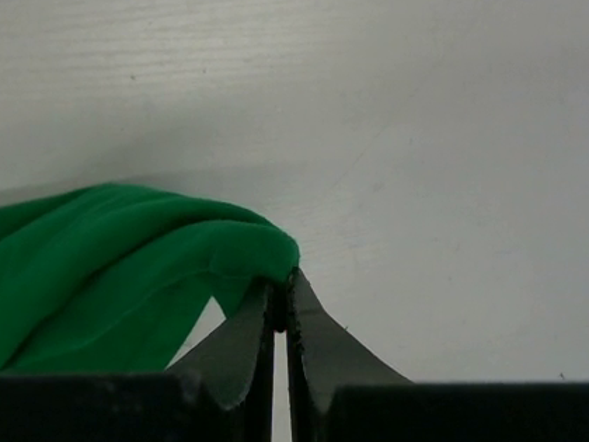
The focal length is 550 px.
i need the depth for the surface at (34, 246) About 24.6 centimeters from the camera.
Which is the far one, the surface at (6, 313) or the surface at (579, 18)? Looks like the surface at (579, 18).
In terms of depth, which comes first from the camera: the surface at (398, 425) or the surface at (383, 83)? That would be the surface at (398, 425).
